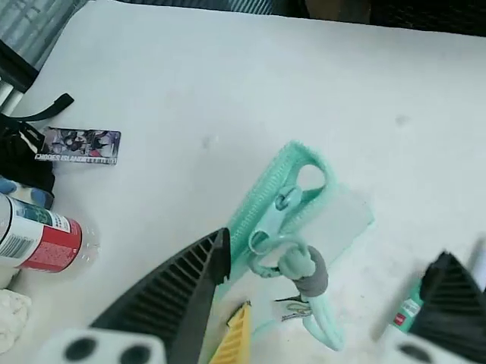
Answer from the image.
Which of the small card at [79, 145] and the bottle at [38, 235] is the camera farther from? The small card.
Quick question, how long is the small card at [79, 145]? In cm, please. About 9.5 centimeters.
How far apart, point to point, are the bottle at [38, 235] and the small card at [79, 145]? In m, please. About 0.158 meters.
